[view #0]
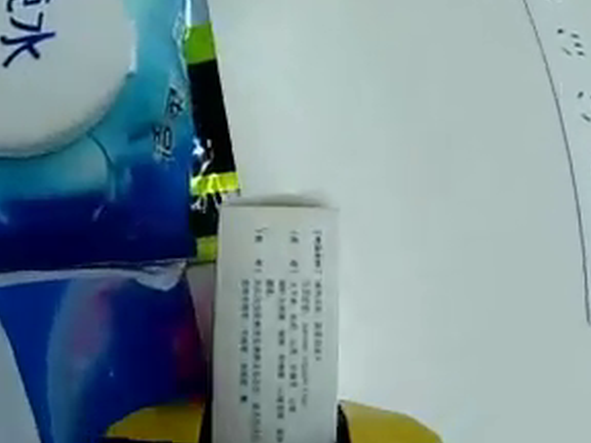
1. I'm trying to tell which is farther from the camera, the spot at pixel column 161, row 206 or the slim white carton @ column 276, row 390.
spot at pixel column 161, row 206
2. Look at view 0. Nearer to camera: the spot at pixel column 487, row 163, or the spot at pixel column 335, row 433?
spot at pixel column 335, row 433
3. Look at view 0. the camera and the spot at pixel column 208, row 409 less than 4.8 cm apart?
No
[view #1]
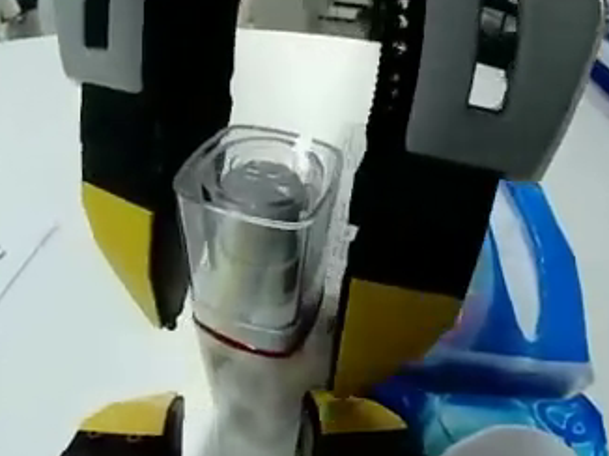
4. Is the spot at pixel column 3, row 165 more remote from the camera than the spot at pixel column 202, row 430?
Yes
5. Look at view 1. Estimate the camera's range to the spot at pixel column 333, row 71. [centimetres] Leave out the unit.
42.7
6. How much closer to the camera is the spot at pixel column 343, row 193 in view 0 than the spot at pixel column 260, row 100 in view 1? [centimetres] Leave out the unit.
18.9
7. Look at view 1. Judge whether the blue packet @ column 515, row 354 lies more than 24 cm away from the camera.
No
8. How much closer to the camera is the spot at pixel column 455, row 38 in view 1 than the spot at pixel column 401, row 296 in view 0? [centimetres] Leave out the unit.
12.3
